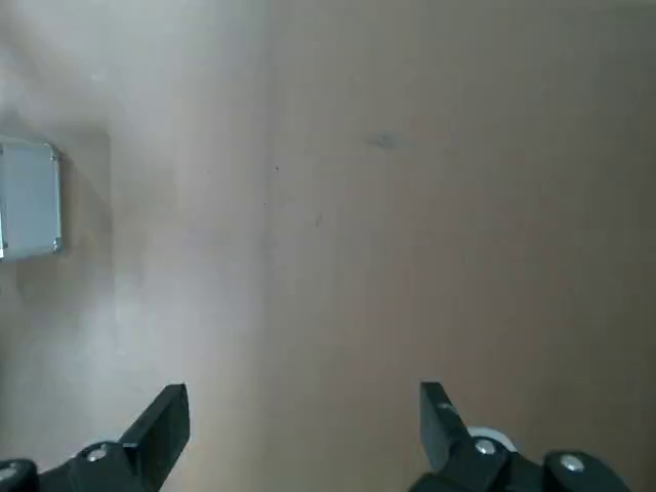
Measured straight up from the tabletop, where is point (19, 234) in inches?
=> Its height is 4 inches.
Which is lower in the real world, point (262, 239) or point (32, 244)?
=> Point (262, 239) is lower.
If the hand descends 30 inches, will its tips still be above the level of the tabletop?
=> no
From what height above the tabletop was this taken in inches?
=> It's 24 inches up.
